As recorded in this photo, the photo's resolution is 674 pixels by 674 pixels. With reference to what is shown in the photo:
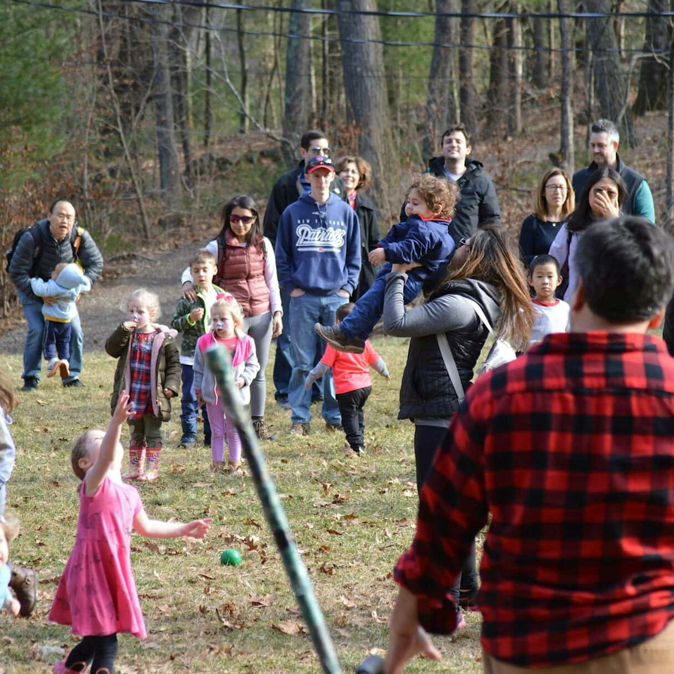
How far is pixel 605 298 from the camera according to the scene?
4683 mm

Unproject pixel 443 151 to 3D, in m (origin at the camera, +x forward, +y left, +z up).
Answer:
(17.40, -0.89, 1.55)

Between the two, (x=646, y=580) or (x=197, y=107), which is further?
(x=197, y=107)

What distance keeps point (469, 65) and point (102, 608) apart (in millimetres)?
42898

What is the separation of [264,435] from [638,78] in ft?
121

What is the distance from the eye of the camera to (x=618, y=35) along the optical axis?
164ft

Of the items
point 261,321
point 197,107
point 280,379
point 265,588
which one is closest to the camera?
point 265,588

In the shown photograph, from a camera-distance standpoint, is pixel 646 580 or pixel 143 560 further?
pixel 143 560

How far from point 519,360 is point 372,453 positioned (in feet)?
41.6

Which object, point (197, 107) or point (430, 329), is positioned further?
point (197, 107)

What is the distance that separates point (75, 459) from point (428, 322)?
1.81 m

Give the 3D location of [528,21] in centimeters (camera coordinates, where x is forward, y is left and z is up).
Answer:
(6247, -575, 948)

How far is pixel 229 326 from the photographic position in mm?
15792

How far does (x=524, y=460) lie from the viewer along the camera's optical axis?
15.2ft

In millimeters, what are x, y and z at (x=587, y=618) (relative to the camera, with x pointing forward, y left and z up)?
(4435, -533, -600)

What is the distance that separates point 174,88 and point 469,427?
54978mm

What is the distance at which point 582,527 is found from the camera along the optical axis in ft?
14.8

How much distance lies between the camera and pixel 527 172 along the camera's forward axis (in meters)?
42.9

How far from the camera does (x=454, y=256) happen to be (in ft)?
32.1

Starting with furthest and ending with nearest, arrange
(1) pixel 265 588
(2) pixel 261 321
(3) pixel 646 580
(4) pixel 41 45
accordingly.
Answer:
(4) pixel 41 45
(2) pixel 261 321
(1) pixel 265 588
(3) pixel 646 580

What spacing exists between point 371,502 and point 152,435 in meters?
2.04

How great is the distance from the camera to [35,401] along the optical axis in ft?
73.8

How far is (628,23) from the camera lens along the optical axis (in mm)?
60236
